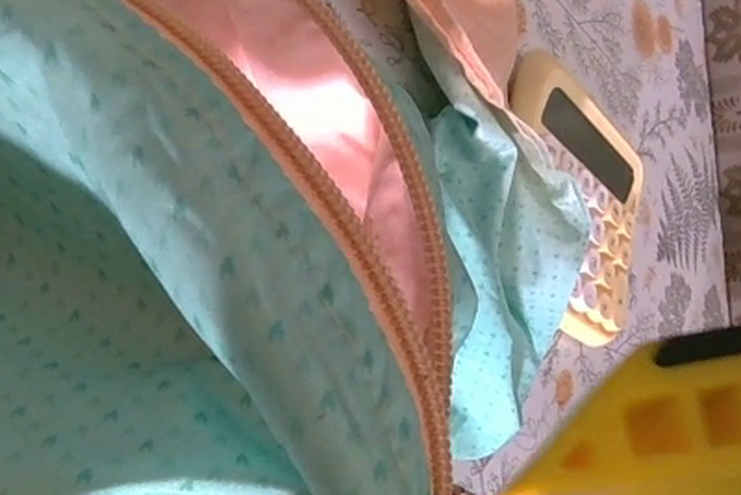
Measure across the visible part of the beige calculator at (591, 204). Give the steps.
Real span ≈ 15.0 cm
Opposite edges: (559, 62), (620, 330)
Apparent span = √((620 - 559)² + (330 - 62)²) = 275 px
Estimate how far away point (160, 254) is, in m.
0.090
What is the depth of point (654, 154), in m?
0.519
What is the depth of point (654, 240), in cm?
51.7
